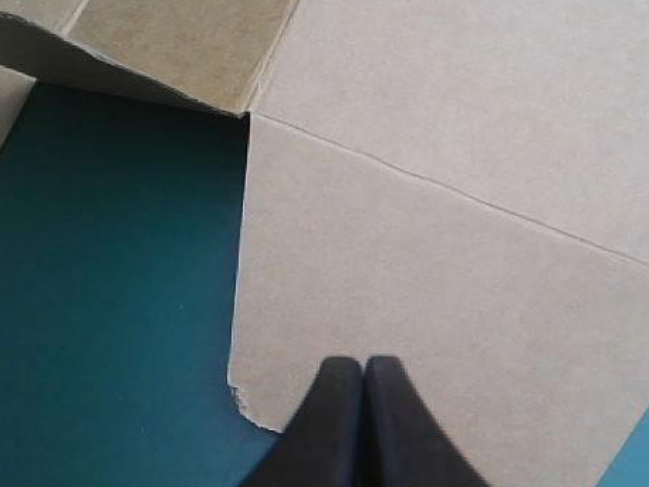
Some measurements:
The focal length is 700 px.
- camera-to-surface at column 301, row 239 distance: 267 mm
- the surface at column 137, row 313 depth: 260 mm
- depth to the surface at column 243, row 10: 298 mm
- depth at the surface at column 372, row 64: 289 mm
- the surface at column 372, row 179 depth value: 273 mm
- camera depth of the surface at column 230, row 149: 280 mm
